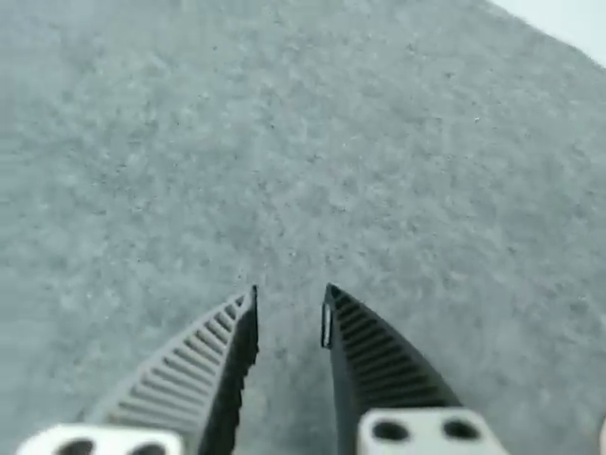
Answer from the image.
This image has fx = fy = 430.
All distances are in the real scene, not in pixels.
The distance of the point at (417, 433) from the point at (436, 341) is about 5 inches.
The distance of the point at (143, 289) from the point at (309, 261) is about 3 inches.
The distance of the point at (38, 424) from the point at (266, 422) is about 3 inches.
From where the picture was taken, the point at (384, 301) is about 8 inches away.
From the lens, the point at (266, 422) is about 6 inches away.
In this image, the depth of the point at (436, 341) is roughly 7 inches.
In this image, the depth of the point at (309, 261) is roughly 8 inches.
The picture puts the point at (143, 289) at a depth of 7 inches.
